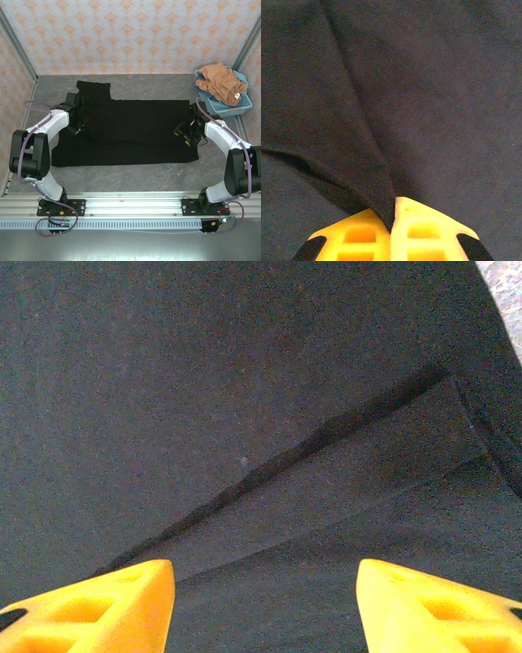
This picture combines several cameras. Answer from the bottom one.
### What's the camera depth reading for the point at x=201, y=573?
0.189m

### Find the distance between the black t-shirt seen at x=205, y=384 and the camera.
0.144m

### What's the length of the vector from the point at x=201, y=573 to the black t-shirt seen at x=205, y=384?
0.113m

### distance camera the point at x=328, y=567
0.155m

